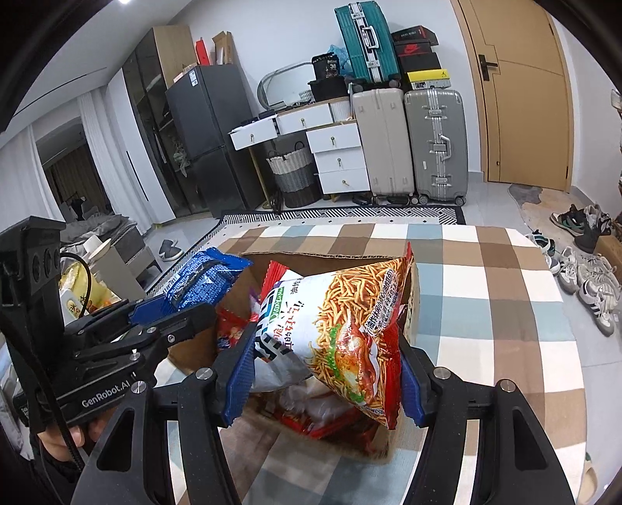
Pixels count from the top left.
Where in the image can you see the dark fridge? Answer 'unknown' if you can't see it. (202,136)
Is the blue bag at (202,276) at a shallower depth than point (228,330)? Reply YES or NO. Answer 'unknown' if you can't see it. YES
